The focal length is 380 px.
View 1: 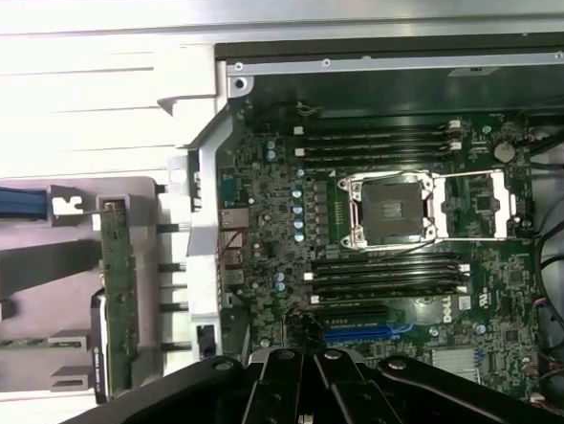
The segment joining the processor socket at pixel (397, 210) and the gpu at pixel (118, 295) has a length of 0.262 m.
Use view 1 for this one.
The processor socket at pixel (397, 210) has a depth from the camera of 0.361 m.
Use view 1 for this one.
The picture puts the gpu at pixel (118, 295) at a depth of 0.314 m.
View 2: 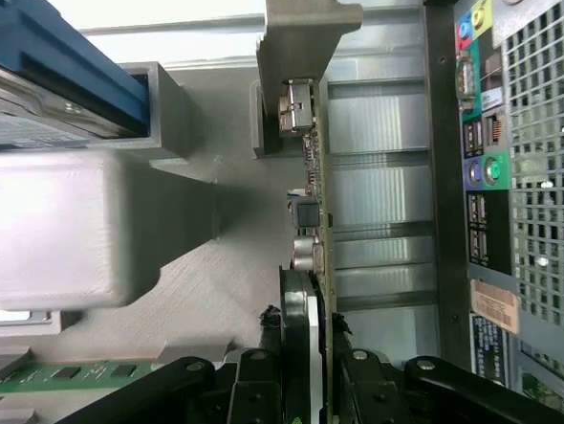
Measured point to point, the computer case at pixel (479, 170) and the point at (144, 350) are 0.198 m apart.
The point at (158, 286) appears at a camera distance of 0.207 m.
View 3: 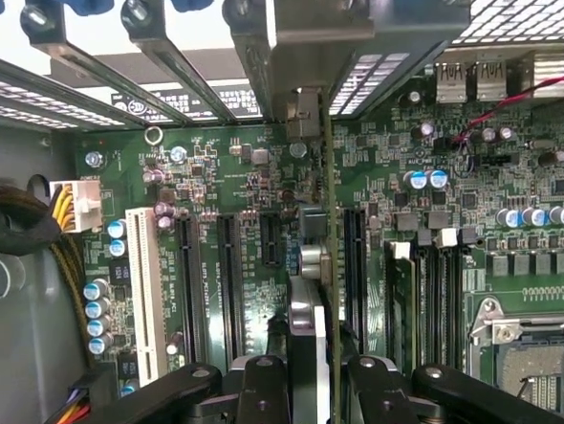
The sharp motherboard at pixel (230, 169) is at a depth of 0.184 m.
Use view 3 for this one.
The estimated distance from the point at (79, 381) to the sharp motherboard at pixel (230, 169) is 0.124 m.
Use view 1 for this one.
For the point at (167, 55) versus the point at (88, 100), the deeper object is the point at (88, 100).
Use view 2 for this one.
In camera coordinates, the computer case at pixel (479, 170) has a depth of 0.178 m.
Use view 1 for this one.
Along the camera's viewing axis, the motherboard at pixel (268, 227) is 0.361 m out.
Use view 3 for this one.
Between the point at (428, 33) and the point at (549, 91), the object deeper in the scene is the point at (549, 91).
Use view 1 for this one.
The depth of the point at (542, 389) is 0.365 m.
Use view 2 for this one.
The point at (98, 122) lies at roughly 0.142 m from the camera.
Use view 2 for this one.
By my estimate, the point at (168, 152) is 0.178 m from the camera.
